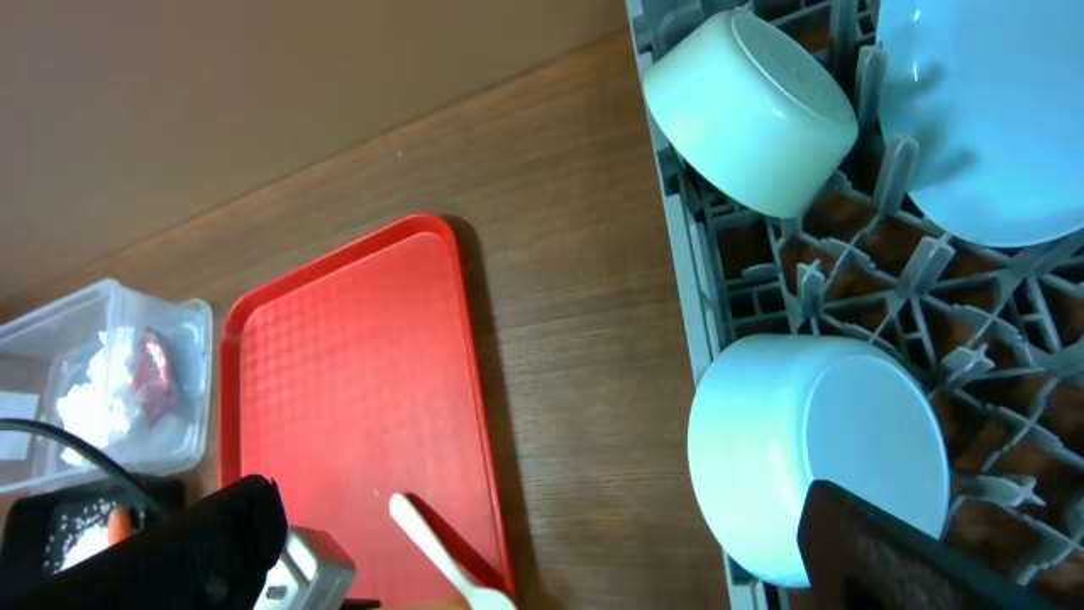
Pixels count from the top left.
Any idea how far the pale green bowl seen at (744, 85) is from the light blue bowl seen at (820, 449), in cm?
Approximately 16.5 centimeters.
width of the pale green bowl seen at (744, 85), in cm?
Somewhere near 10.4 centimeters.
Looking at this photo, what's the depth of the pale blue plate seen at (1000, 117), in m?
0.265 meters or so.
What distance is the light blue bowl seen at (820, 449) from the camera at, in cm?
Somewhere near 21.0 centimeters.
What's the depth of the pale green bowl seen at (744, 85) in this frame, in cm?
I'd estimate 25.5 centimeters.
